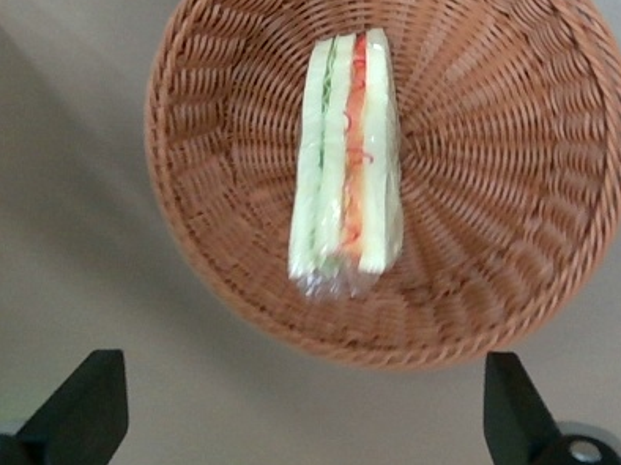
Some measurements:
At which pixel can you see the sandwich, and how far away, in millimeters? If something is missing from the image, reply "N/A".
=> <349, 166>, 325 mm
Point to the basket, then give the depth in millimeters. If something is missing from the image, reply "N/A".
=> <509, 92>, 382 mm
